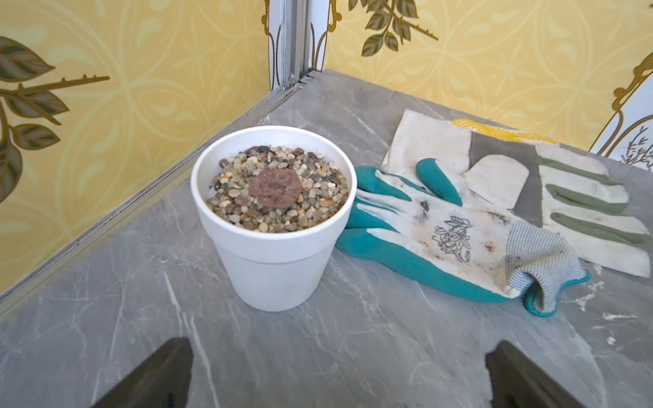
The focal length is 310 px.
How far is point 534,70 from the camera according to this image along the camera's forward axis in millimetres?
406

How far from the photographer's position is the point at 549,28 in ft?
1.228

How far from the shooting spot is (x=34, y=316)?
196mm

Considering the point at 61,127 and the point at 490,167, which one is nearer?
the point at 61,127

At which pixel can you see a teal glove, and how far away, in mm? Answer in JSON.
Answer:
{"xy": [440, 244], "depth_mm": 253}

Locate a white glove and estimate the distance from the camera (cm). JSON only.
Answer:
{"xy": [583, 221], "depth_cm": 29.4}

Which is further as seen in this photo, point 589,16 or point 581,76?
point 581,76

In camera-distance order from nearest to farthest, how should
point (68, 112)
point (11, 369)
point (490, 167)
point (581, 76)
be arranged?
point (11, 369) → point (68, 112) → point (490, 167) → point (581, 76)

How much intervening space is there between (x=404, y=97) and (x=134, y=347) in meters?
0.429

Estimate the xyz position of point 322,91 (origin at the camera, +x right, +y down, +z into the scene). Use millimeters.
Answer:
(-5, -156, 444)

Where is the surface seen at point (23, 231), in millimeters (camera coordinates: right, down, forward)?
(-234, 19, 245)

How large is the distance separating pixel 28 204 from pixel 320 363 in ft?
0.806

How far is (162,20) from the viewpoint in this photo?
0.284m

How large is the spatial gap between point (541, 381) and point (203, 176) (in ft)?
0.542

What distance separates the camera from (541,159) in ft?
1.118

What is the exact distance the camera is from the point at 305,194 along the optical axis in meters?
0.181

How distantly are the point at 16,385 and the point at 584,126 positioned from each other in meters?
0.613

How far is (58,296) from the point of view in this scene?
20.6 centimetres

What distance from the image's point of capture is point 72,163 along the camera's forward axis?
0.259 meters
